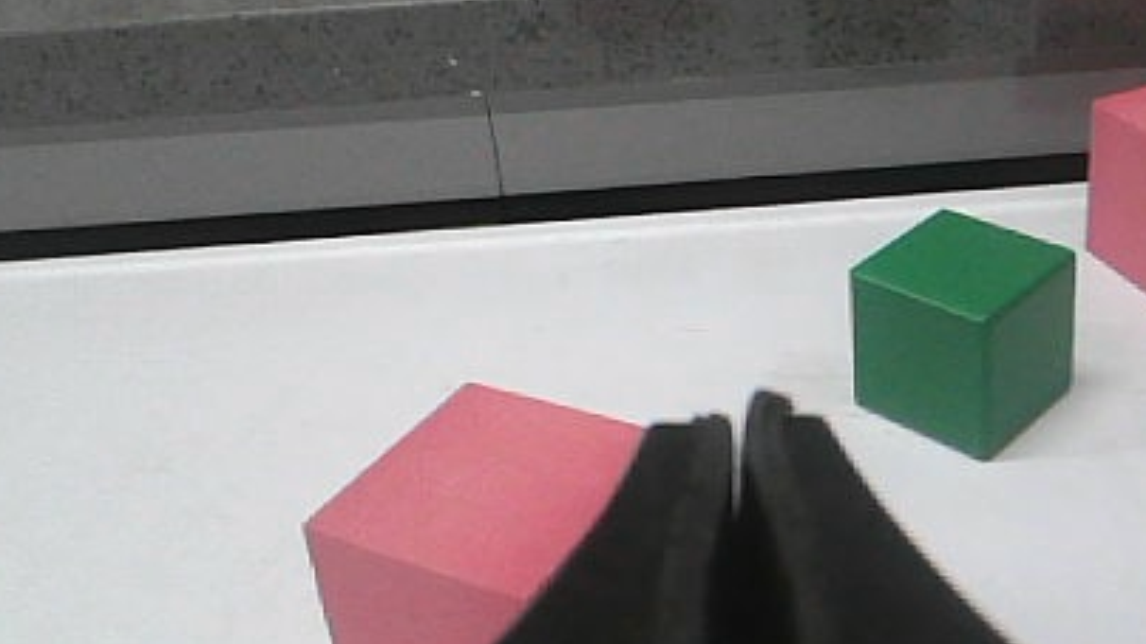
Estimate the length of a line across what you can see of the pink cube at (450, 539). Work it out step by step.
Physical size ≈ 7.8 cm
Endpoints: (332, 642), (594, 415)
Size in the image = √((594 − 332)² + (642 − 415)²) = 347 px
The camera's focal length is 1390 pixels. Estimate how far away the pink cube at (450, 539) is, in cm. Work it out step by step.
Depth = focal length × physical size ÷ size in the image = 1390 × 7.8 ÷ 347 = 31.2 cm
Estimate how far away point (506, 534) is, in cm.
30.4
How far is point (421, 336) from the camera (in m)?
0.494
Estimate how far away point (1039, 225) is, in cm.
53.2
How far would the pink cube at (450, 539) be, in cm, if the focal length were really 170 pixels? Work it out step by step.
Depth = focal length × physical size ÷ size in the image = 170 × 7.8 ÷ 347 = 3.8 cm
